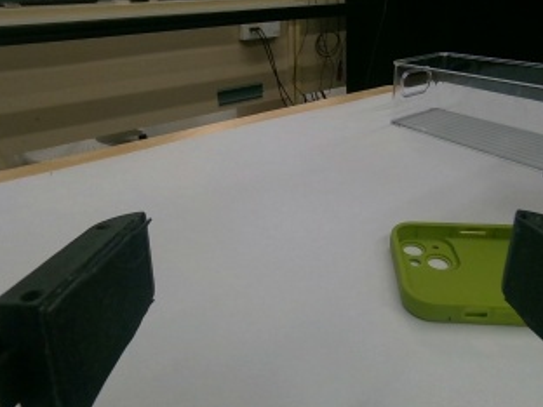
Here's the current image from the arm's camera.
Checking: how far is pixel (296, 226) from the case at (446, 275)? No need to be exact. approx. 0.11 meters
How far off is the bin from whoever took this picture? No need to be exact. approx. 0.33 meters
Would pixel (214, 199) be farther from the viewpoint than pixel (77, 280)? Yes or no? yes
